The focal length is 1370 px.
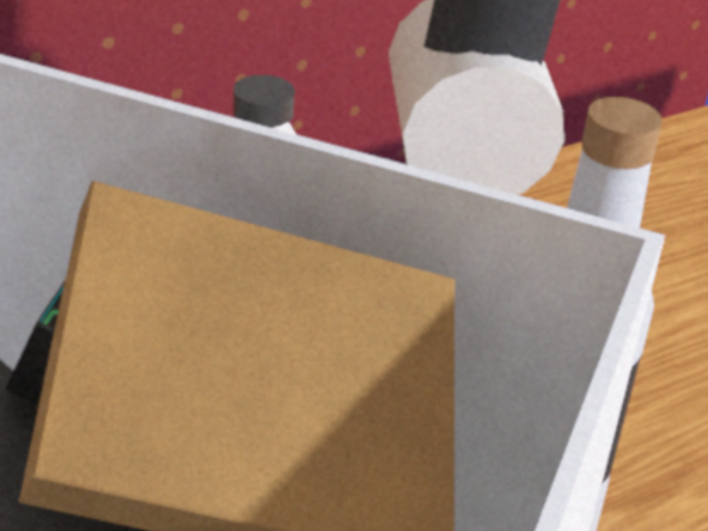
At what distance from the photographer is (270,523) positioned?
446 mm

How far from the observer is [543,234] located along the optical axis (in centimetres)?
53.4

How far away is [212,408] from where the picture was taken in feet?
1.51

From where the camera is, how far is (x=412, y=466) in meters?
0.48

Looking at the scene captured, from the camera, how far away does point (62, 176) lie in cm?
61.1

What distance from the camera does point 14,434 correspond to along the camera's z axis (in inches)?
20.82
